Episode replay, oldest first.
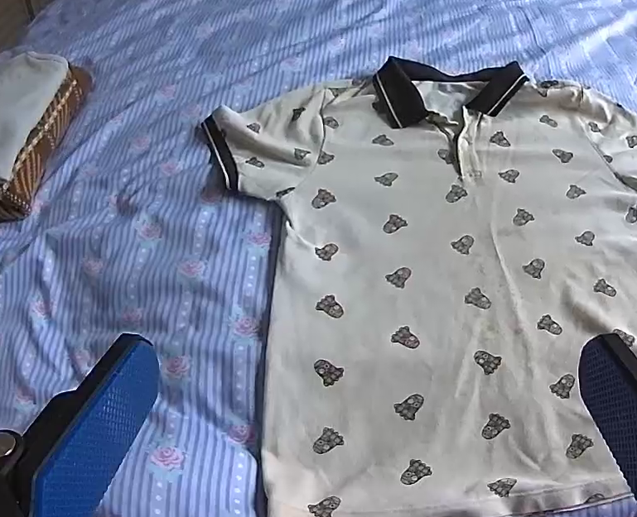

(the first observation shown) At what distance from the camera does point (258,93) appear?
22.1 inches
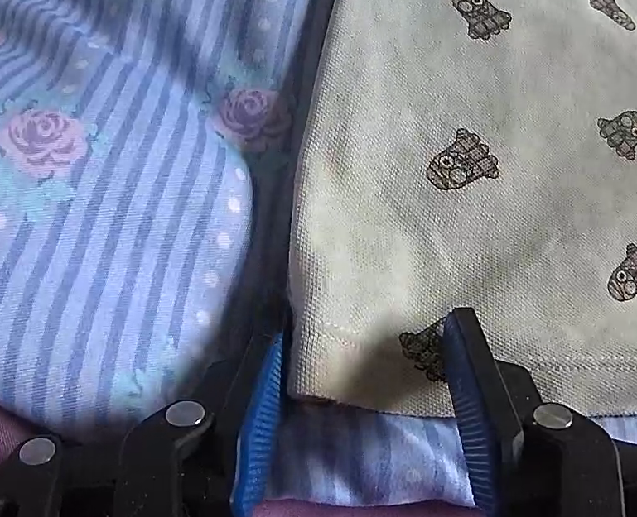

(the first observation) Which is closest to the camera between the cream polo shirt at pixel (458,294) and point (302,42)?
The cream polo shirt at pixel (458,294)
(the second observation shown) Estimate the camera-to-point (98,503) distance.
2.7 inches
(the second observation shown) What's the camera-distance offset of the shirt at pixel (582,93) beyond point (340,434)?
1.4 inches
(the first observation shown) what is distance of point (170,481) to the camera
12.5 inches
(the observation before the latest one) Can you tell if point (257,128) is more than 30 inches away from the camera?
No
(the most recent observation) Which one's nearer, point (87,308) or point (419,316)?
Point (87,308)
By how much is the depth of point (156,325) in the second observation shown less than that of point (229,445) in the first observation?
9.5 inches
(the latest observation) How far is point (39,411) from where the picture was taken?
3.7 inches
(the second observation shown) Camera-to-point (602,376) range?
4.7 inches
